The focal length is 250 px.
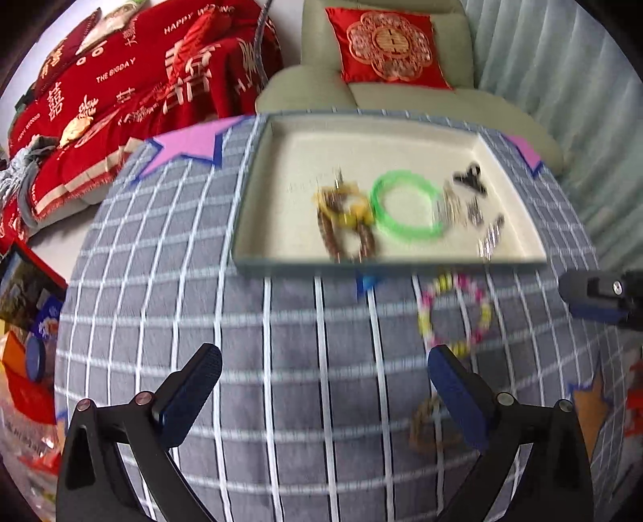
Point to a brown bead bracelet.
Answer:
(430, 426)

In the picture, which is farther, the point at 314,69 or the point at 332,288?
the point at 314,69

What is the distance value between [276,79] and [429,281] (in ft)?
2.159

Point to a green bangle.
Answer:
(406,211)

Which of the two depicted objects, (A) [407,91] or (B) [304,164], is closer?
(B) [304,164]

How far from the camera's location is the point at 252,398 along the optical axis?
152 millimetres

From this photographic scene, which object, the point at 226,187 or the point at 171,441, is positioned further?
the point at 226,187

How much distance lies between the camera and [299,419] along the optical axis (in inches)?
5.76

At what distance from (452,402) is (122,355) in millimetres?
244

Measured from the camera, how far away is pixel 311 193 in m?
0.230

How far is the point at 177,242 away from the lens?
0.688 feet

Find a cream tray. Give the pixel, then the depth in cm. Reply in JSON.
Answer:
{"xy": [281, 201], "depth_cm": 22.5}

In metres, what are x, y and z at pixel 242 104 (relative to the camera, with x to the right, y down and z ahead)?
(-0.243, -0.505, 0.579)

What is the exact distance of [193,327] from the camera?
17.4 cm

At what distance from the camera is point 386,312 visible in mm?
181

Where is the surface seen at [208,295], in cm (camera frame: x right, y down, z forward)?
(-9.4, 1.6, 18.6)

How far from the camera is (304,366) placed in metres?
0.164

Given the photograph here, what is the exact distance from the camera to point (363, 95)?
0.581 m

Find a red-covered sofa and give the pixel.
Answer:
(121, 80)

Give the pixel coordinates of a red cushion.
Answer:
(386, 44)

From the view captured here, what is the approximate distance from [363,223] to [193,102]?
703mm

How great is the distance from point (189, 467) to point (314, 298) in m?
0.169
